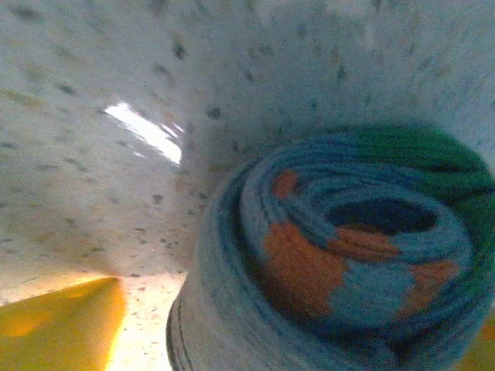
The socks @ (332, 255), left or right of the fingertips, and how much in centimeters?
1.5cm right
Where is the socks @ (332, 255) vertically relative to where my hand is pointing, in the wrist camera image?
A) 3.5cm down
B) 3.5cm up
B
